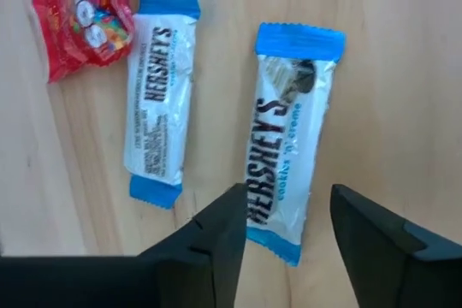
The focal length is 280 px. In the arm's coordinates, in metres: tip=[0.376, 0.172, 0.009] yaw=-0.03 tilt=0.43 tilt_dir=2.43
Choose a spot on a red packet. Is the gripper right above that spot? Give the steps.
Red packet: pixel (87, 26)
Where the gripper would land: (297, 199)
Error right in the picture ≈ -0.087 m
Error up in the picture ≈ 0.070 m
Picture right, in the arm's axes = (cos(yaw), sin(yaw)) = (cos(-0.03), sin(-0.03)) = (1.000, -0.030)
Picture up, in the arm's axes = (-sin(yaw), cos(yaw)) = (0.030, 1.000)
Move = error right × picture right + error up × picture up = -0.087 × (1.000, -0.030) + 0.070 × (0.030, 1.000) = (-0.085, 0.073) m
Goal = tip + move = (0.376, 0.172) + (-0.085, 0.073) = (0.291, 0.245) m
Length of the move = √((-0.085)² + 0.073²) = 0.112 m
Lined up (within 0.02 m)? 0.112 ≥ 0.02, so no
